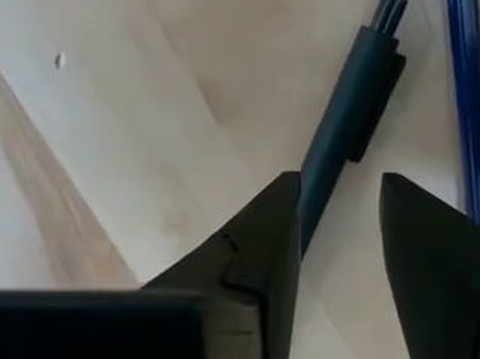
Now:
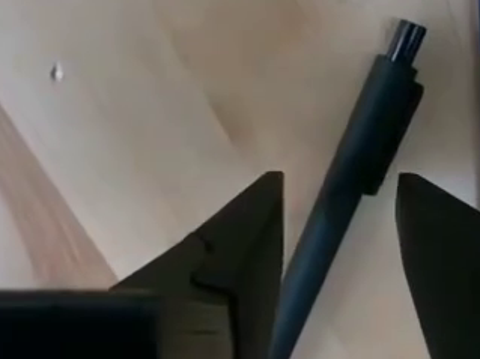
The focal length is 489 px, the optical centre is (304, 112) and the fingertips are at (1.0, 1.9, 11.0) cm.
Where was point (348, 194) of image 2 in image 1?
[333, 160]
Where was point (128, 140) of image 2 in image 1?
[126, 123]
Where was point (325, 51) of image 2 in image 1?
[303, 37]
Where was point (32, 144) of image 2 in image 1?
[41, 127]
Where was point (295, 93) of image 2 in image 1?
[277, 76]
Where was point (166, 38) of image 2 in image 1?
[157, 28]
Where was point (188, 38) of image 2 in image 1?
[177, 27]
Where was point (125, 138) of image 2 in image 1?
[123, 121]
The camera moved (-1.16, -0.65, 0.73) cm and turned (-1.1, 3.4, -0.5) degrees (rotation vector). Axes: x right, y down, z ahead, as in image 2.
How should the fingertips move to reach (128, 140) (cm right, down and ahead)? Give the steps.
Same point in image 1: (126, 123)
Lens distortion: small
Corrected for the turn = (126, 123) rotated by (1.1, -3.4, 0.5) degrees = (92, 112)
Disparity in x = 92 − 128 = -36 px
Pixels from centre = 92 − 304 = -212 px
Depth = (focal length × move right − pixels from centre × move ahead) ÷ disparity = (489 × (-1.16) − (-212) × 0.73) ÷ (-36) = (-567.24 − (-154.76)) ÷ (-36) = -412.48 ÷ (-36) = 11.5 cm
Right of the camera = (x − centre x) × depth ÷ focal length = (128 − 304) × 11.5 ÷ 489 = -4.1 cm
Down from the camera = (y − centre y) × depth ÷ focal length = (140 − 112) × 11.5 ÷ 489 = 0.7 cm
From the fingertips = (right, down, depth) − fingertips = (-4.1, 0.7, 11.5) − (1.0, 1.9, 11.0) = (-5.1, -1.2, 0.5) cm
Is that point where the fingertips would close? no
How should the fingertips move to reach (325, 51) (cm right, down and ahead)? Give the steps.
Same point in image 1: (303, 37)
Lens distortion: small
Corrected for the turn = (303, 37) rotated by (1.1, -3.4, 0.5) degrees = (275, 27)
Disparity in x = 275 − 325 = -50 px
Pixels from centre = 275 − 304 = -29 px
Depth = (focal length × move right − pixels from centre × move ahead) ÷ disparity = (489 × (-1.16) − (-29) × 0.73) ÷ (-50) = (-567.24 − (-21.17)) ÷ (-50) = -546.07 ÷ (-50) = 10.9 cm
Right of the camera = (x − centre x) × depth ÷ focal length = (325 − 304) × 10.9 ÷ 489 = 0.5 cm
Down from the camera = (y − centre y) × depth ÷ focal length = (51 − 112) × 10.9 ÷ 489 = -1.4 cm
From the fingertips = (right, down, depth) − fingertips = (0.5, -1.4, 10.9) − (1.0, 1.9, 11.0) = (-0.5, -3.3, -0.1) cm
Is that point where the fingertips would close? no
